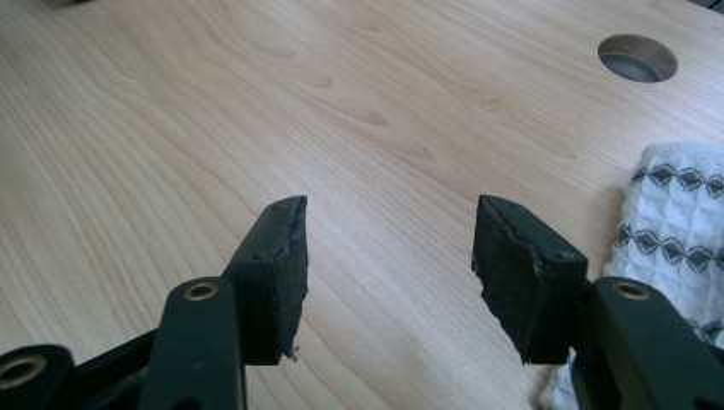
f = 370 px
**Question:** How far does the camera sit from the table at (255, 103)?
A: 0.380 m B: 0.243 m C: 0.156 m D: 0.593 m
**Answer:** B

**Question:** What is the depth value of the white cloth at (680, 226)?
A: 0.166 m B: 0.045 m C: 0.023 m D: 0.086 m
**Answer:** A

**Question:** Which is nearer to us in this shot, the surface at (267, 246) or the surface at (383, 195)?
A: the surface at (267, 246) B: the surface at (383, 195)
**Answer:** A

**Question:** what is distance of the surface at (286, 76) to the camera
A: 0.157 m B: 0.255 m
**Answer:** B

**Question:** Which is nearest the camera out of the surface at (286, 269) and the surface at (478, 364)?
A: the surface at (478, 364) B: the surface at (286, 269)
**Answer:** B

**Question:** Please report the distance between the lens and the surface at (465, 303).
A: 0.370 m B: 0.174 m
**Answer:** B

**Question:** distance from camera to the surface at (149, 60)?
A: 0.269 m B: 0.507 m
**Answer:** A

